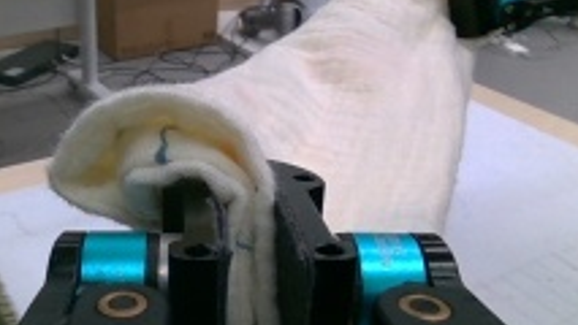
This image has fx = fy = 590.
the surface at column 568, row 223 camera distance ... 52.5 centimeters
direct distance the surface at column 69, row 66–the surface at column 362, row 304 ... 241.5 centimeters
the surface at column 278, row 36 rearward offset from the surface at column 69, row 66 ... 45.8 centimeters
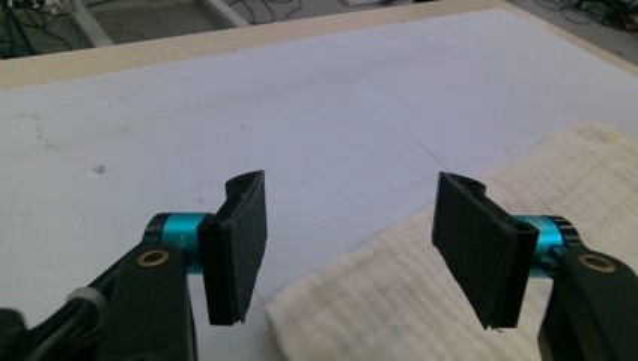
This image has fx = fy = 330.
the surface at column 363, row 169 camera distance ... 20.6 centimeters
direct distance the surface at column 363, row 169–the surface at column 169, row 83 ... 15.2 centimeters
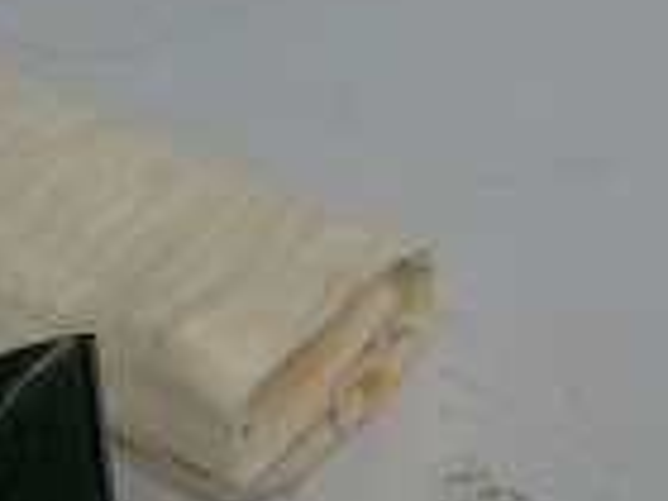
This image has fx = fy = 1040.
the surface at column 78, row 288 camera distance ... 19.9 centimeters
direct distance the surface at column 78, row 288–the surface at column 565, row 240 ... 11.8 centimeters
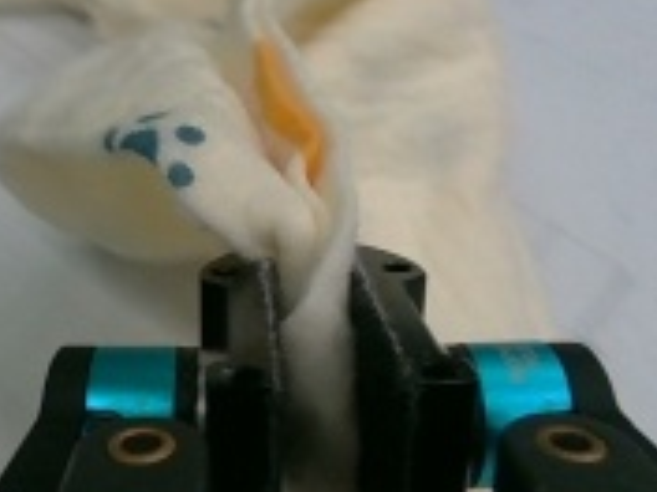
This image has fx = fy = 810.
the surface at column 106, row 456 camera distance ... 6.4 centimeters
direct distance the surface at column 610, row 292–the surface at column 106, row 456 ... 15.5 centimeters
